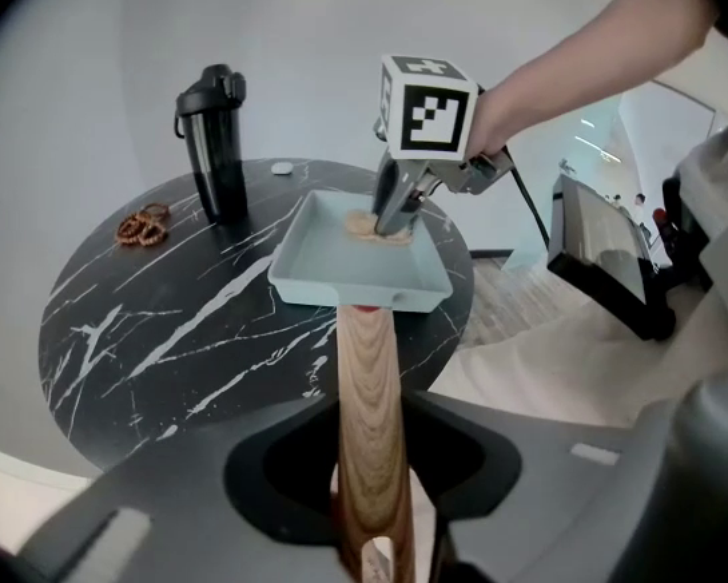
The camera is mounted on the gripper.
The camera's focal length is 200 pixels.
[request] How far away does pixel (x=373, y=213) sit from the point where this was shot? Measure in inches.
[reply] 10.6 inches
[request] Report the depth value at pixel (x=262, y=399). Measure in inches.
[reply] 4.9 inches
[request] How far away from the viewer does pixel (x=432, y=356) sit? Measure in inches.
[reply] 6.4 inches
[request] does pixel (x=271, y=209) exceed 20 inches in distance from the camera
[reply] no
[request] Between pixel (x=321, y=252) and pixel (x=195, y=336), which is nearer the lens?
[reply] pixel (x=195, y=336)
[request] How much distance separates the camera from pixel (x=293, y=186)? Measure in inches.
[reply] 15.4 inches
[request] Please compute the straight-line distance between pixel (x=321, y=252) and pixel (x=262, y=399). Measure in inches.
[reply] 6.7 inches
